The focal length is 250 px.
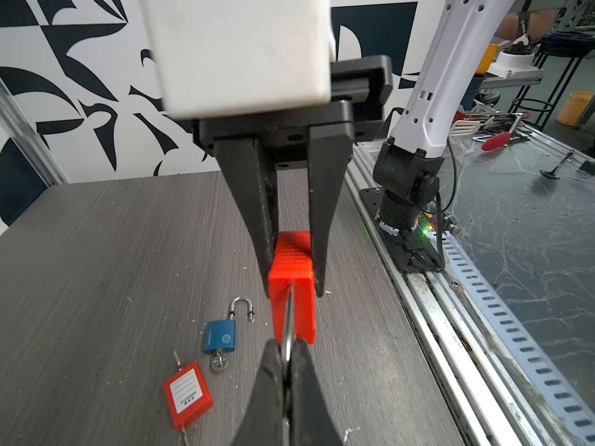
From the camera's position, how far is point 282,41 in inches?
1.84

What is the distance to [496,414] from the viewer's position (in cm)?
27.9

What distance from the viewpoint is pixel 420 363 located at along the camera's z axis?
0.314 m

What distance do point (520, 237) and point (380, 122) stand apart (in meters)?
0.466

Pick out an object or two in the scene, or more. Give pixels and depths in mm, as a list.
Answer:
- red padlock (188,394): 267 mm
- blue padlock (220,335): 317 mm

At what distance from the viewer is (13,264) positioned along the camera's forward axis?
1.356ft

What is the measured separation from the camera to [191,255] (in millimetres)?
427

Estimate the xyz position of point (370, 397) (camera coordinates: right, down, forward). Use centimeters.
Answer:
(8.0, 18.0, 28.8)

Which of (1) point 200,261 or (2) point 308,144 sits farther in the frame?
(1) point 200,261

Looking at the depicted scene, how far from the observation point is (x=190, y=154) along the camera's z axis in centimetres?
65.1

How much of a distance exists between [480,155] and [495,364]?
0.503 metres

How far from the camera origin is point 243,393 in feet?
0.943

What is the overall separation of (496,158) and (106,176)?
3.307 ft

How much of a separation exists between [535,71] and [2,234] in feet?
5.731

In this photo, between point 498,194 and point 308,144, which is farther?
point 498,194

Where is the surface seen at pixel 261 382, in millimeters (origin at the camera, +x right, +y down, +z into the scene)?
(-11, 43, 73)

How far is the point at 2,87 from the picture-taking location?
1.582ft

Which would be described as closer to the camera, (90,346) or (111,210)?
(90,346)
